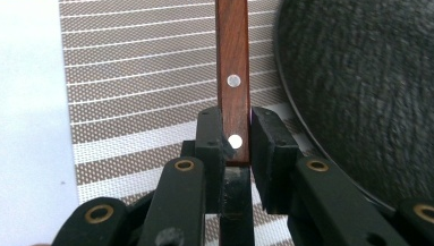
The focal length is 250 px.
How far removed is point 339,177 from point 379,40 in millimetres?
166

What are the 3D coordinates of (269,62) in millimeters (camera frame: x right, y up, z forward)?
(37, 43, 176)

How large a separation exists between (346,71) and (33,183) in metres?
0.203

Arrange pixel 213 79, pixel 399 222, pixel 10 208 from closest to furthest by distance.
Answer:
1. pixel 399 222
2. pixel 10 208
3. pixel 213 79

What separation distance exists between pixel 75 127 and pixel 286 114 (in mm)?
129

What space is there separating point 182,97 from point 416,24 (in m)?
0.191

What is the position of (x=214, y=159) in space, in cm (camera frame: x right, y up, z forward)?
(-0.1, -1.1, 7.5)

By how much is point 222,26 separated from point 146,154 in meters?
0.081

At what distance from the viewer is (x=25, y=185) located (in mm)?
125

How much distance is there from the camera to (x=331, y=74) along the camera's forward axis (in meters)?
0.167

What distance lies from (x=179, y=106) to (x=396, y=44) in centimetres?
16.8

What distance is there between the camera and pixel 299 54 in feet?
0.527

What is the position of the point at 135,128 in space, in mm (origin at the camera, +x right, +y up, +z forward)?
(-48, -3, 144)

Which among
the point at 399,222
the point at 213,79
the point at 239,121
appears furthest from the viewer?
the point at 213,79

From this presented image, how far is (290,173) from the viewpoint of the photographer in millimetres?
78

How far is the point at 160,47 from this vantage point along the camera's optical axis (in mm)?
166

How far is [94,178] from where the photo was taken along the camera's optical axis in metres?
0.131

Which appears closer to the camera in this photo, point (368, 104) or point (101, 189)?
point (101, 189)

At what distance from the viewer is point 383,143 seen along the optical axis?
0.155 m

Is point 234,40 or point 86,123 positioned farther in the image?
point 86,123

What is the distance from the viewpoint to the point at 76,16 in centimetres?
16.4

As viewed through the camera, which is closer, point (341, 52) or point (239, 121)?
point (239, 121)

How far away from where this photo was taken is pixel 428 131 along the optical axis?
16.5 centimetres
